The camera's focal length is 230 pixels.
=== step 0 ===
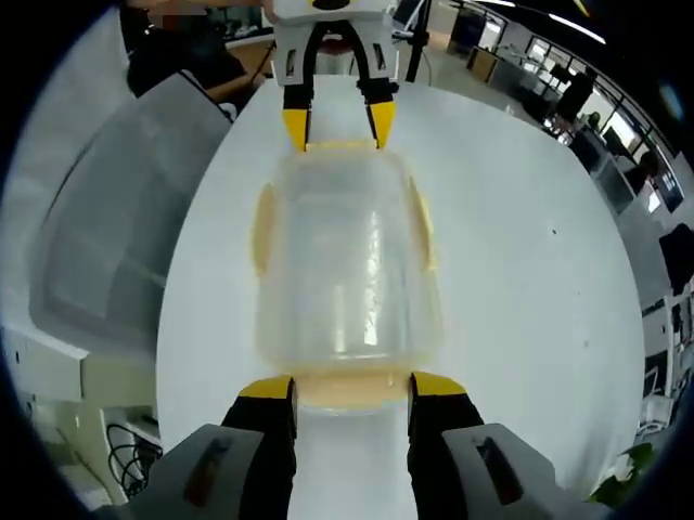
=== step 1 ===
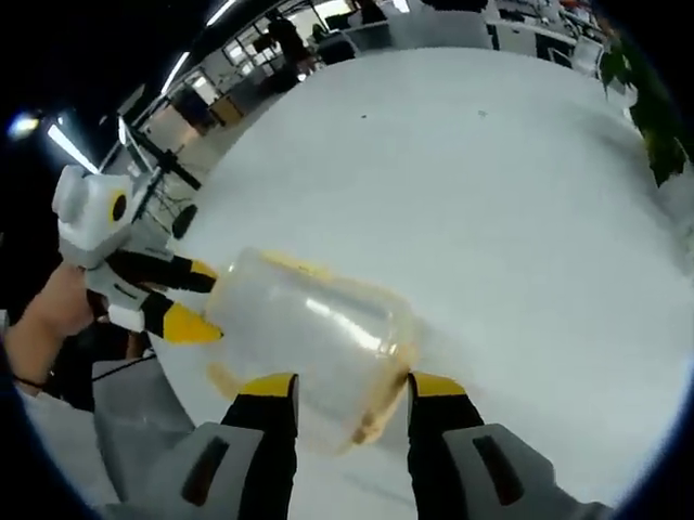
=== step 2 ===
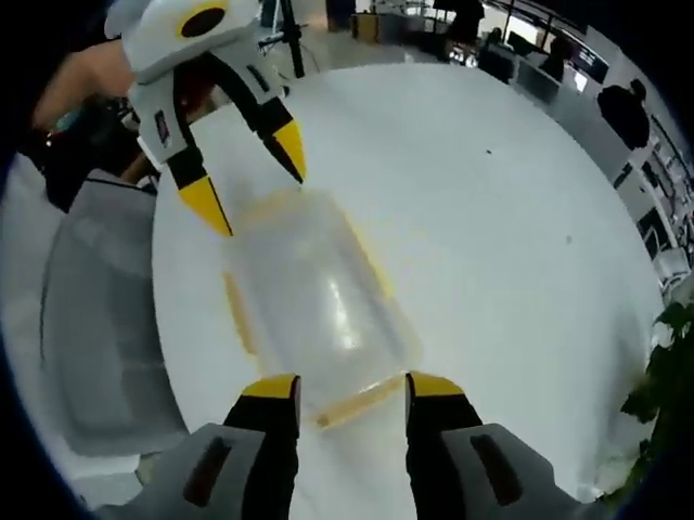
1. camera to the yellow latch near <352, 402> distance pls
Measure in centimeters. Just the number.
19.1
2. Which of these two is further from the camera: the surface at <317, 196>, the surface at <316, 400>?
surface at <317, 196>
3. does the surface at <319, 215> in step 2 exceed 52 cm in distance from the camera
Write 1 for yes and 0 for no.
0
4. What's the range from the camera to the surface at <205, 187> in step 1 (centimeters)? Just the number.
55.2
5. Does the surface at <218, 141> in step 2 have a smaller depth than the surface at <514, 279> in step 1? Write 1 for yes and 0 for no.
0
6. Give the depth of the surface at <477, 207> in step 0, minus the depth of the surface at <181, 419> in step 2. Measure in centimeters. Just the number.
11.4
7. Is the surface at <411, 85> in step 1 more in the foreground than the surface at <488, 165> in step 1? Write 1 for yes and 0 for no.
0
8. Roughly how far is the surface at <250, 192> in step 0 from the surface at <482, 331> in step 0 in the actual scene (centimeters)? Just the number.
32.5
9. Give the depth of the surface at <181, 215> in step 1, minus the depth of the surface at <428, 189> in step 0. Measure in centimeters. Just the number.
18.9
